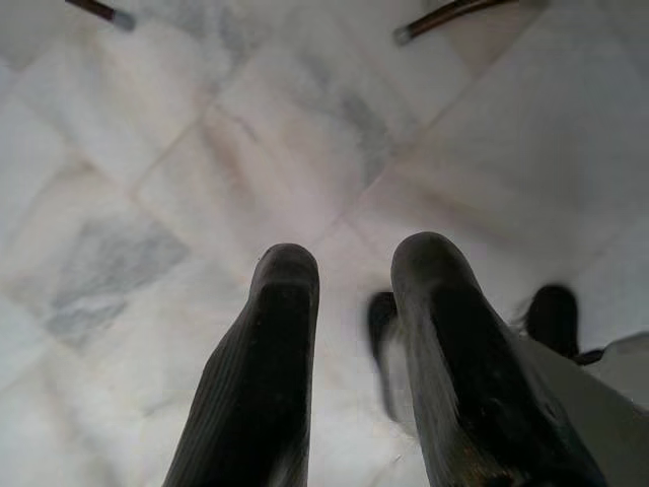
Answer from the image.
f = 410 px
| viewer distance to the spot at pixel column 99, row 63 | 648mm |
| viewer distance to the spot at pixel column 126, row 367 | 648mm |
| viewer distance to the spot at pixel column 279, row 233 | 632mm |
| viewer distance to the spot at pixel column 398, row 163 | 621mm |
| viewer distance to the spot at pixel column 146, row 252 | 645mm |
| viewer distance to the spot at pixel column 348, row 233 | 626mm |
